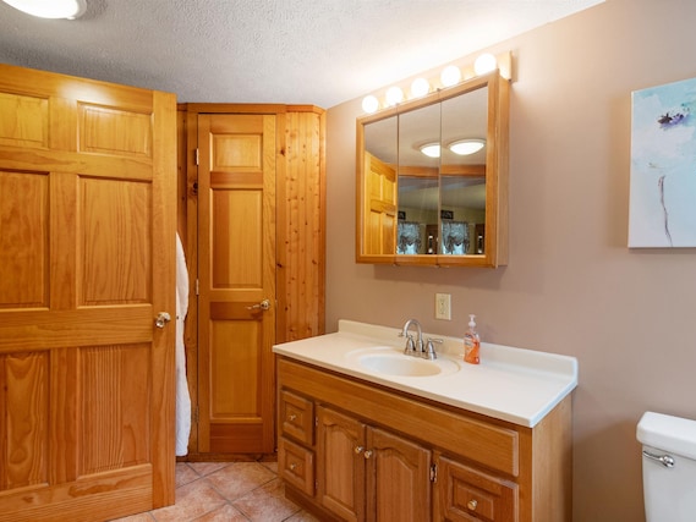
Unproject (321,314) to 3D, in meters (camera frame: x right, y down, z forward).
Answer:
(-0.17, 0.34, 2.42)

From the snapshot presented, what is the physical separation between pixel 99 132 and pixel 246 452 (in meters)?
1.93

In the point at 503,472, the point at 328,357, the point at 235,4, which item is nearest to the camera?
the point at 503,472

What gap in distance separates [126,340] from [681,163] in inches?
91.1

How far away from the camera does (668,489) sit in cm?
111

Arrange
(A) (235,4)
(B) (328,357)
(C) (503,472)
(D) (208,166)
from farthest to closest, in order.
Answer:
(D) (208,166)
(B) (328,357)
(A) (235,4)
(C) (503,472)

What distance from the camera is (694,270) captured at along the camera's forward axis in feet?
3.97

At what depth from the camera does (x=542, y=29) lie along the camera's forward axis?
151 cm

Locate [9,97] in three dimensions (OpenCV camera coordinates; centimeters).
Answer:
(-144, -70, 164)

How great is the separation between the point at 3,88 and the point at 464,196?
79.3 inches

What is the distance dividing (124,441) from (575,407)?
2.00 meters

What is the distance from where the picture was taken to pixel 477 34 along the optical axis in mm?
1585

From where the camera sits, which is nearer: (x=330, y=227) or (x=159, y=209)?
(x=159, y=209)

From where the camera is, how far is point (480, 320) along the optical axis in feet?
5.60

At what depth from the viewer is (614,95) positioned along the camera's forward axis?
1349 millimetres

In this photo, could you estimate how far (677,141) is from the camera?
1.22 meters

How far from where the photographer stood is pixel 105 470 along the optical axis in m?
1.83

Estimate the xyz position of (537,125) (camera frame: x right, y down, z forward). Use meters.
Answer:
(0.76, -0.54, 1.53)

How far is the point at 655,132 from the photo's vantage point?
1256mm

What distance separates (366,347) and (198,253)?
3.75ft

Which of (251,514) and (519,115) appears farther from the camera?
(251,514)

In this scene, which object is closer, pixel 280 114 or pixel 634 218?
pixel 634 218

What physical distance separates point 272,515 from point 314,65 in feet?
7.19
